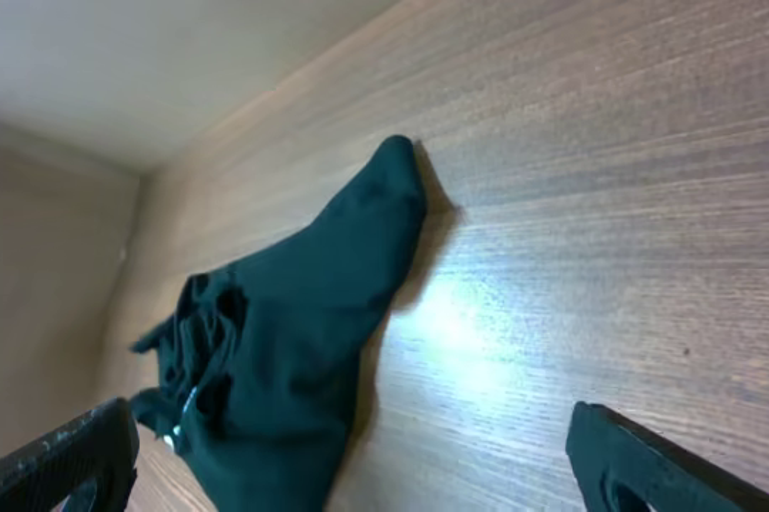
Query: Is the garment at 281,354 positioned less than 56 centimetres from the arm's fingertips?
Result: Yes.
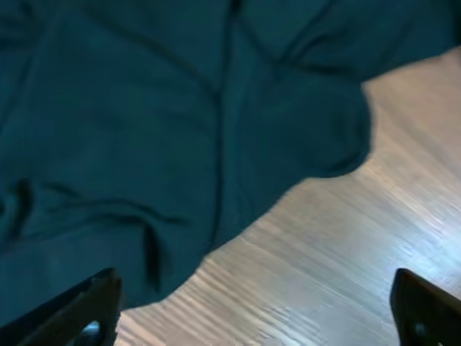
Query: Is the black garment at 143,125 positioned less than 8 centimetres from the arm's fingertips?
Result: No.
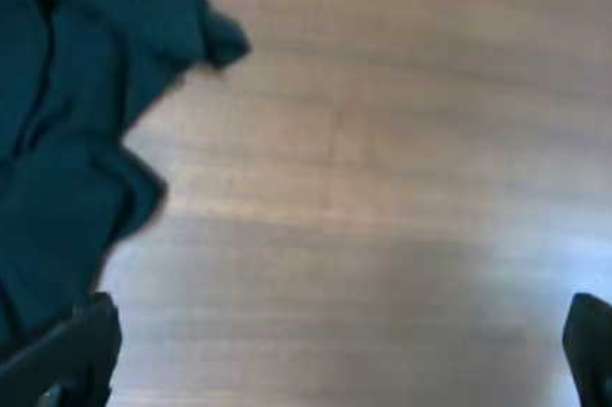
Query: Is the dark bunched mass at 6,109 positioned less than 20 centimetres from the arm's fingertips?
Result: No.
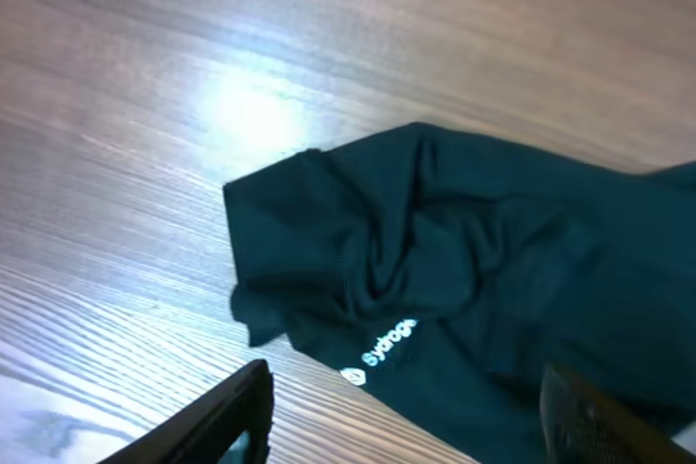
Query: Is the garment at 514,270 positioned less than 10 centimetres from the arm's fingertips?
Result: No.
